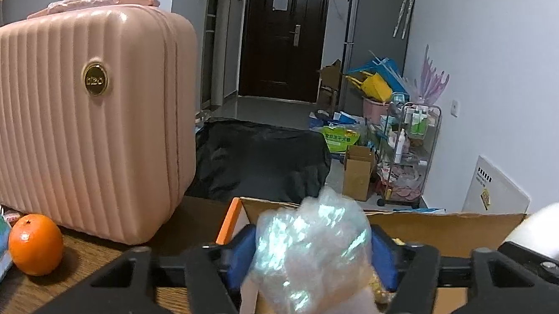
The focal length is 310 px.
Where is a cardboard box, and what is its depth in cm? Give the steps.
Location: (359, 158)
Edges: (344, 170), (371, 175)
Size in pixels = √((371 − 344)² + (175 − 170)²) = 27 px
Actual size ≈ 17.2 cm
Distance = focal length × actual size ÷ size in pixels = 310 × 17.2 ÷ 27 = 197.5 cm
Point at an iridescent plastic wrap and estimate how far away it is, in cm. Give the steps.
Location: (310, 264)
Edges: (253, 280), (370, 231)
Size in pixels = √((370 − 253)² + (280 − 231)²) = 127 px
Actual size ≈ 5.5 cm
Distance = focal length × actual size ÷ size in pixels = 310 × 5.5 ÷ 127 = 13.4 cm
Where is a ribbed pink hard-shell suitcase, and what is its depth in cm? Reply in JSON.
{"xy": [87, 104], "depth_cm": 21.1}
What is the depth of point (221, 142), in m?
1.100
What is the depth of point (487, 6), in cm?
123.0
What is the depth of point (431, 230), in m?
0.296
